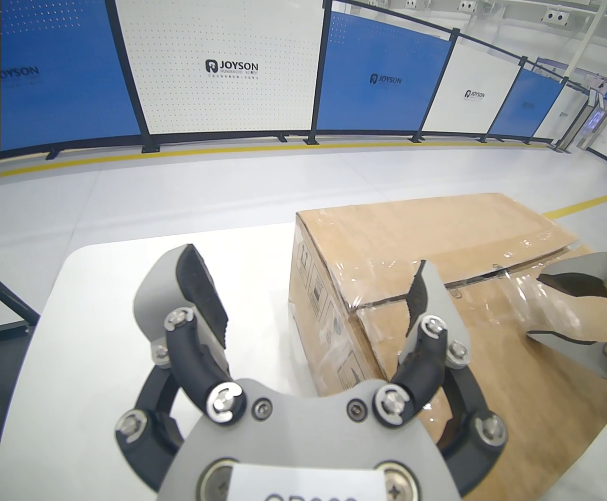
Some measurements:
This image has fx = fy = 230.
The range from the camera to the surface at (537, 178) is 259.2 cm.
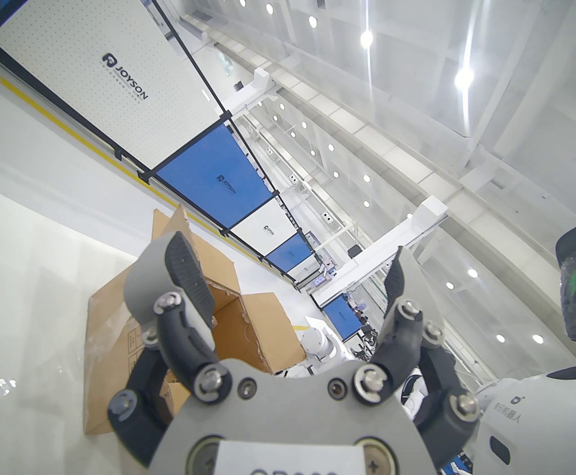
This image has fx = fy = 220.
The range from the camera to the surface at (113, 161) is 195.4 cm.
